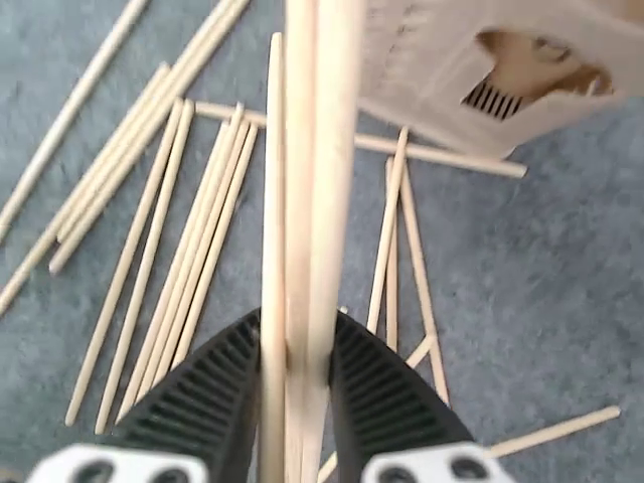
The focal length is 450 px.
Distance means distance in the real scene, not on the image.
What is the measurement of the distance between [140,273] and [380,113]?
0.547 feet

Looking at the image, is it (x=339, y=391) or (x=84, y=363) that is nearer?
(x=339, y=391)

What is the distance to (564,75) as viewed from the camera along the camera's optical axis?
0.16m

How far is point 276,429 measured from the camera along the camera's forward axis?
108 mm

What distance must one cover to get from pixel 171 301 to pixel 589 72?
0.749ft

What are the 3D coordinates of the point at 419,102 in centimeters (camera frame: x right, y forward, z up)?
(4.4, 23.0, 7.1)

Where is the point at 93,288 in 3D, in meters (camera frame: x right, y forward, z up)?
(-0.139, 0.265, -0.027)

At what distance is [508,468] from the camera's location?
269 millimetres

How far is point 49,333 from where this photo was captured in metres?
0.26

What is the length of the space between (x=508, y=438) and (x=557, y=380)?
4.5cm

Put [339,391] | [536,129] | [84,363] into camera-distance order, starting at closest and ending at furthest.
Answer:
[339,391], [536,129], [84,363]

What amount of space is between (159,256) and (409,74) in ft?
0.56

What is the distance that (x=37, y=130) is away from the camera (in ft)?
0.87

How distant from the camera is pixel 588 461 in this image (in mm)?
270

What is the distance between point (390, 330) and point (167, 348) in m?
0.13

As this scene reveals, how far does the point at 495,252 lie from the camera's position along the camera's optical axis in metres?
0.27

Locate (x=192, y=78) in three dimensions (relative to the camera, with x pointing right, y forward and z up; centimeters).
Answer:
(-8.1, 26.4, 9.5)

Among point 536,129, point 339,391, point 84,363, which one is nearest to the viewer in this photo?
point 339,391

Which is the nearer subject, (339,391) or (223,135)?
(339,391)

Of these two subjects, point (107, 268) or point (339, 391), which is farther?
point (107, 268)

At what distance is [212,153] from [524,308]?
0.20 meters

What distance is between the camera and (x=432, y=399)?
94 millimetres

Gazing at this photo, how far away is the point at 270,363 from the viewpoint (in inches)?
4.34
